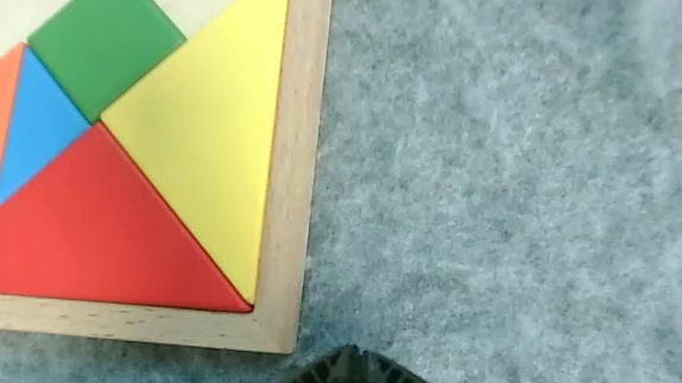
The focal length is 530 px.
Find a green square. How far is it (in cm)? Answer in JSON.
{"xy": [107, 39], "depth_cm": 14.8}
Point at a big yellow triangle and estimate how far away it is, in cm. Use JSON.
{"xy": [194, 123], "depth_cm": 14.2}
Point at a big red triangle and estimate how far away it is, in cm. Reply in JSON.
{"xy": [88, 233], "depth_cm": 14.0}
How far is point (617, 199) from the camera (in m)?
0.138
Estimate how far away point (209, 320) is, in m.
0.135
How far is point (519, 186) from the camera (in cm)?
14.1
